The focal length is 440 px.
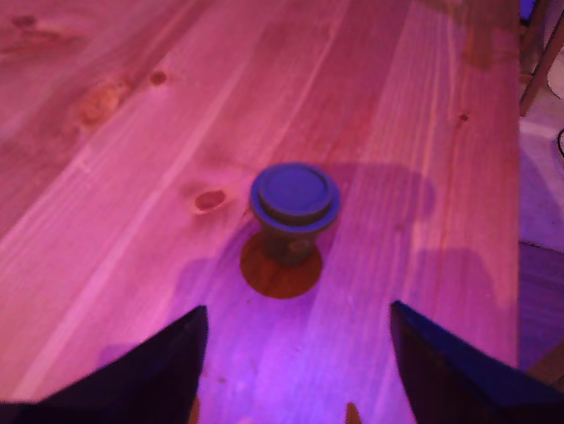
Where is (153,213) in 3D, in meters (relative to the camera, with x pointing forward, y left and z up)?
(0.208, 0.061, -0.001)

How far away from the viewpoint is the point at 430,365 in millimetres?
96

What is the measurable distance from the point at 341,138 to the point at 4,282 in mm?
179

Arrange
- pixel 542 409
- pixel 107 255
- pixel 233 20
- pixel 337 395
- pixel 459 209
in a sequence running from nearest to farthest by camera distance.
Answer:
1. pixel 542 409
2. pixel 337 395
3. pixel 107 255
4. pixel 459 209
5. pixel 233 20

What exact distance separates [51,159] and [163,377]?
0.169 m

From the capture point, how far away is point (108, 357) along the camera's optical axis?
16.5 centimetres

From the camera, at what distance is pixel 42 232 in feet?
0.643

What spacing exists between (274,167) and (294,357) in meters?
0.077

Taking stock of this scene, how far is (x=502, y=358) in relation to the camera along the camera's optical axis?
17.9 cm

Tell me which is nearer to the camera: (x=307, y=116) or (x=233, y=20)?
(x=307, y=116)

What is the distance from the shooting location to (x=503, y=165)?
249 millimetres

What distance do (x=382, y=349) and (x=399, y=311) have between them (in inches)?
2.57

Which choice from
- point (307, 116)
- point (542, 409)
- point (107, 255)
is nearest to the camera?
point (542, 409)

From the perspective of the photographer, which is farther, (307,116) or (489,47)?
(489,47)

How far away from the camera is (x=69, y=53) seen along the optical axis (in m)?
0.276

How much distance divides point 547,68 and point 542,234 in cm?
48.2

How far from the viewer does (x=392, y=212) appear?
22.1 cm

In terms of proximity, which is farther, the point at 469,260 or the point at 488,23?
the point at 488,23

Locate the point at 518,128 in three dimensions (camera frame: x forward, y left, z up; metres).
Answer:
(0.270, -0.144, 0.051)

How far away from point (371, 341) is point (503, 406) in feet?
0.356

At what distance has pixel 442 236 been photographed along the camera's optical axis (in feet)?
0.705

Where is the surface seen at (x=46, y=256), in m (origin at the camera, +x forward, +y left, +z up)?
(0.189, 0.102, -0.019)

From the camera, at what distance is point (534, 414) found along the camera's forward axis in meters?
0.062
